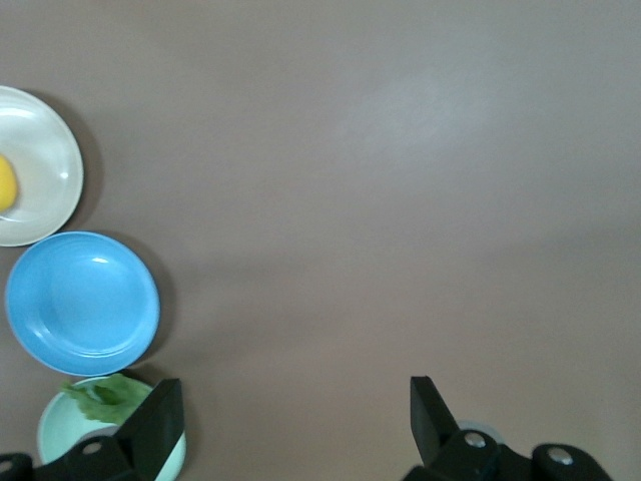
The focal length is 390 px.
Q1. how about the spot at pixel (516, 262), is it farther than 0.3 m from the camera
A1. yep

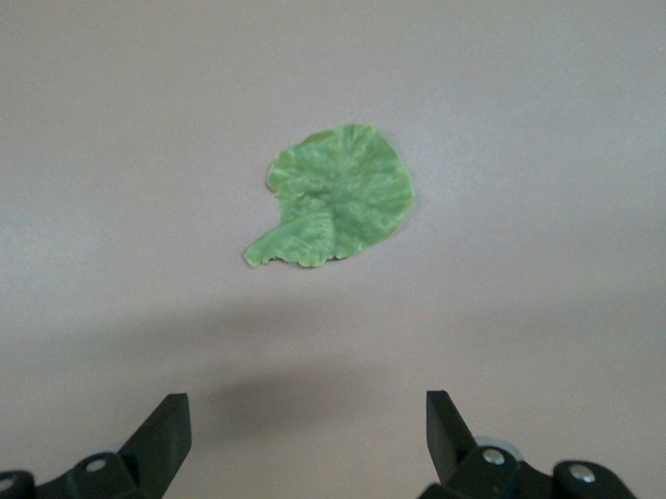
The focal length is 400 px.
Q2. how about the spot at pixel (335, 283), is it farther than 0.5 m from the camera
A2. nope

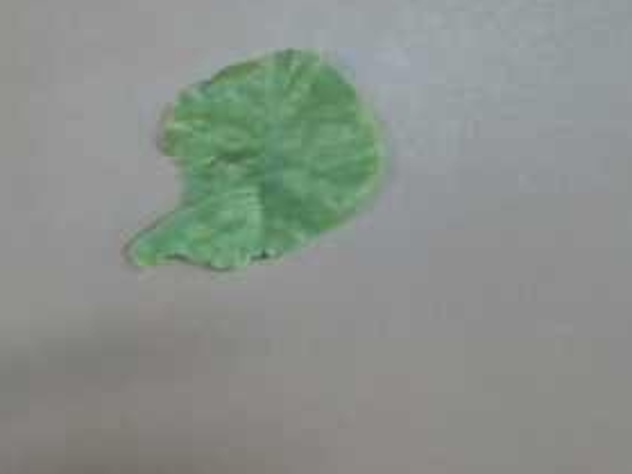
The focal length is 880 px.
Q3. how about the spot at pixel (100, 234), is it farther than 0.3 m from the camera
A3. yep

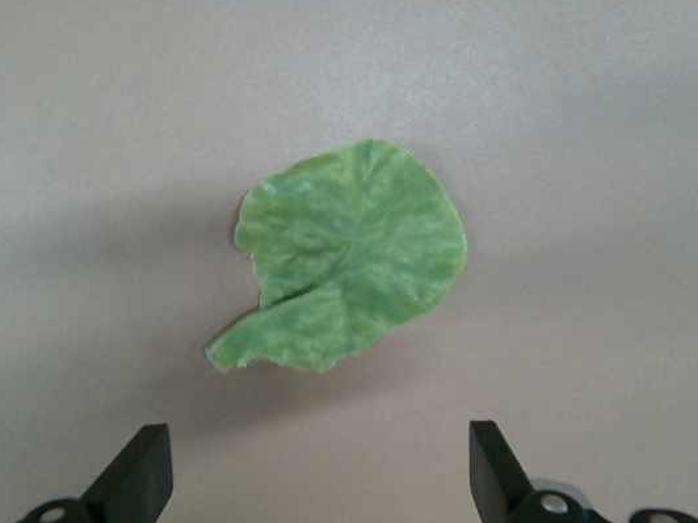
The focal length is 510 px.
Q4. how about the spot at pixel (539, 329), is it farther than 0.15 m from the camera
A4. yep

